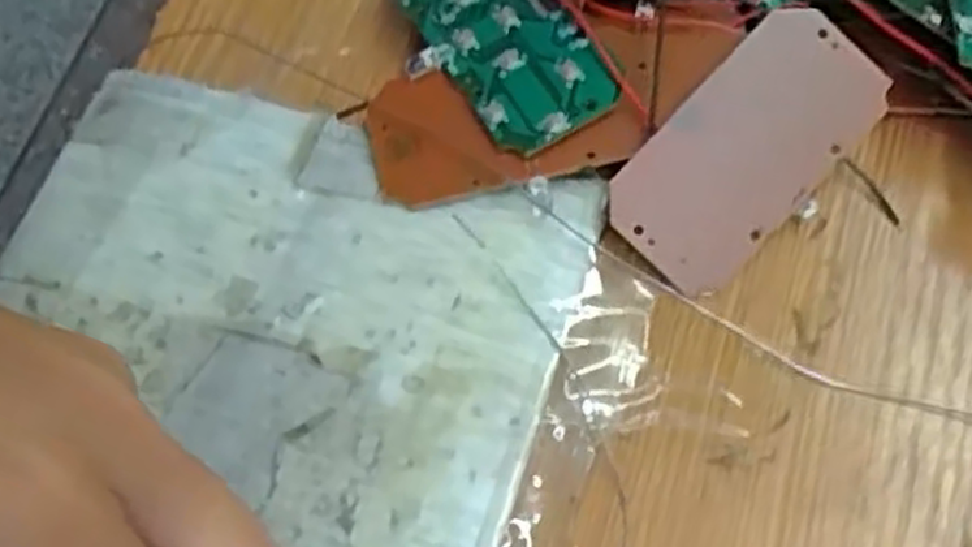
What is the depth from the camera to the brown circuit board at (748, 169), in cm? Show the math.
Edge pixels: (849, 41), (644, 259)
True size across the line of sight ≈ 7.4 cm
Size in the image = √((849 − 644)² + (259 − 41)²) = 299 px
Focal length ≈ 1020 px
Distance = focal length × true size / size in the image = 1020 × 7.4 / 299 = 25.2 cm
